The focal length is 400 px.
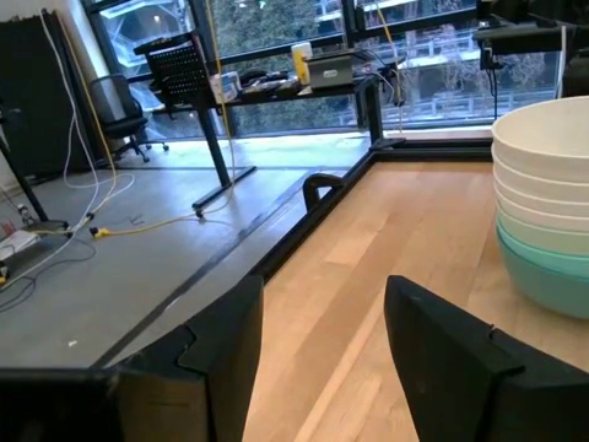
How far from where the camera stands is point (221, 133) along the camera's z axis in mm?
4104

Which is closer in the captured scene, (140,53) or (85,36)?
(140,53)

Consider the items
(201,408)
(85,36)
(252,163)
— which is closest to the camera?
(201,408)

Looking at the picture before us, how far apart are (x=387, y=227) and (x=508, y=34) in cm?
79.5

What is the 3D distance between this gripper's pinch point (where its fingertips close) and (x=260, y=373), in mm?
309

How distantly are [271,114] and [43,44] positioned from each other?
2331 mm

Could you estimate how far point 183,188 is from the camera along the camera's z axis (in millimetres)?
3520

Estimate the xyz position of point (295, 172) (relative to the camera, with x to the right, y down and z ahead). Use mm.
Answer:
(3, -398, 3284)

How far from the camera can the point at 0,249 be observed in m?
2.90

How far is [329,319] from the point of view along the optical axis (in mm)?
434

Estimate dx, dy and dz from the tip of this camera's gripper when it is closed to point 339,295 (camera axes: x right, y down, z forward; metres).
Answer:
(0.043, 0.067, 0.357)

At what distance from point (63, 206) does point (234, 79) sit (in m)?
2.39

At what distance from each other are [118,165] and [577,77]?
481.2 cm

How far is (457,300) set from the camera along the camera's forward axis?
419mm

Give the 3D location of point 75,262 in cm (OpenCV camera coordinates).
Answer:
(-150.6, 28.3, 269.5)

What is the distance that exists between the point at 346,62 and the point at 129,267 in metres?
1.76

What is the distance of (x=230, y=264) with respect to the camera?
2.26 m

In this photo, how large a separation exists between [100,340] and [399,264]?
184.0 cm

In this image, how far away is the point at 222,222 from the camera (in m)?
2.75

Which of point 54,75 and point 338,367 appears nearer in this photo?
point 338,367

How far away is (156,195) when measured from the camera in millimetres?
3506

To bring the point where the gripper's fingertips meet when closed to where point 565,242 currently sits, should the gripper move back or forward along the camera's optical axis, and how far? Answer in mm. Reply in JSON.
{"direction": "forward", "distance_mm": 195}

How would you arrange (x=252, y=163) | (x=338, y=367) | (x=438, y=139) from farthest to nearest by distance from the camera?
1. (x=252, y=163)
2. (x=438, y=139)
3. (x=338, y=367)

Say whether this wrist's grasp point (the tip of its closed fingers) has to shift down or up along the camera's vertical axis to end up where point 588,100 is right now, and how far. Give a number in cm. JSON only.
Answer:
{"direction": "up", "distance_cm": 13.0}

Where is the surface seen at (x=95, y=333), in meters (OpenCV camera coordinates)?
(-0.996, 0.561, 1.955)

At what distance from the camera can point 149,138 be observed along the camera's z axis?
4.77 m

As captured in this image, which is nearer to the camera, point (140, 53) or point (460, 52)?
point (140, 53)
